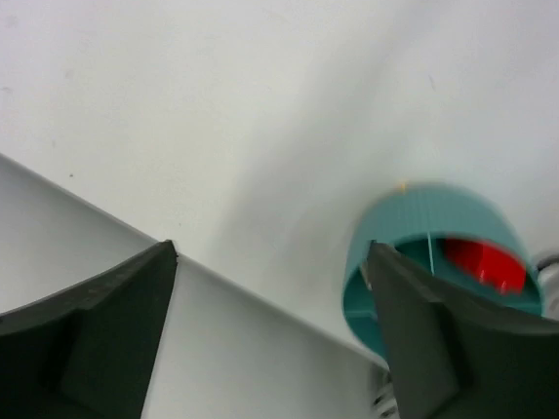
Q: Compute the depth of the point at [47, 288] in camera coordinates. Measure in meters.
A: The point at [47, 288] appears at a camera distance of 0.438 meters.
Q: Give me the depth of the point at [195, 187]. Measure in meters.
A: From where the picture was taken, the point at [195, 187] is about 0.401 meters away.
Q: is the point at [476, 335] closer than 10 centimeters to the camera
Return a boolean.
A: true
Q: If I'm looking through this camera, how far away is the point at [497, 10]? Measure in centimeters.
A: From the viewpoint of this photo, the point at [497, 10] is 26.1 centimeters away.
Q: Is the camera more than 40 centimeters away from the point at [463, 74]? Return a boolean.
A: false
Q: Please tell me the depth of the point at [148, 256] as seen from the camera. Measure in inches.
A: Along the camera's viewing axis, the point at [148, 256] is 5.0 inches out.
